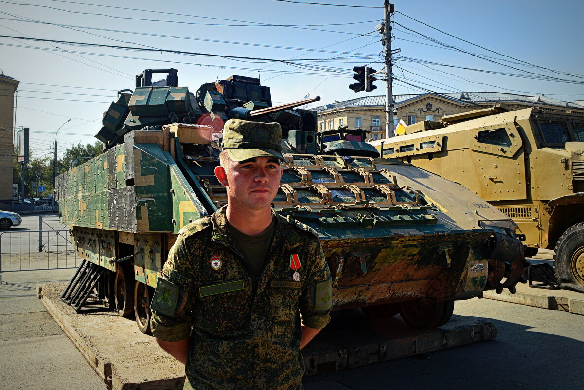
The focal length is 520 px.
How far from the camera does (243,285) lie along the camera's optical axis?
2.05m

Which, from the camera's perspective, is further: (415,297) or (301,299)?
(415,297)

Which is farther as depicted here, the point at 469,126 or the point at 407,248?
the point at 469,126

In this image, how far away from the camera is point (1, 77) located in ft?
147

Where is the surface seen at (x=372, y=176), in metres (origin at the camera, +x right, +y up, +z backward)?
(0.91, 0.20, -5.79)

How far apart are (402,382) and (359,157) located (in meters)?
2.78

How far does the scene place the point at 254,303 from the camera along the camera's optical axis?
2.07m

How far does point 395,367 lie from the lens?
5219 millimetres

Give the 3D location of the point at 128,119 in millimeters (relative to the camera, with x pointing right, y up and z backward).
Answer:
(-2620, 1205, -8250)

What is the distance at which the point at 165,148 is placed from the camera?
513cm

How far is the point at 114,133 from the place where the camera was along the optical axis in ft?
28.3

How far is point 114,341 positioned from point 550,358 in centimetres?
457

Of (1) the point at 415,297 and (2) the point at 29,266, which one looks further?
(2) the point at 29,266

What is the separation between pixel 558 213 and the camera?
29.1 ft

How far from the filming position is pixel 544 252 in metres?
11.9

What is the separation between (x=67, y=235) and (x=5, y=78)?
33785 millimetres

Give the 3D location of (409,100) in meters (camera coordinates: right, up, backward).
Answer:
(11.22, 9.04, -49.19)

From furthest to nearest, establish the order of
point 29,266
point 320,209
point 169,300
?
point 29,266
point 320,209
point 169,300

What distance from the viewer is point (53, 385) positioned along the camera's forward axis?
184 inches

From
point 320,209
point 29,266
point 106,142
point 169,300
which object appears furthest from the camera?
point 29,266

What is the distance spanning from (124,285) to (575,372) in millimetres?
5144

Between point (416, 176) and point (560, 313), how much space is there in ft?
10.7

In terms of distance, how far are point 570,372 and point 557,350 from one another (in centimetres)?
76
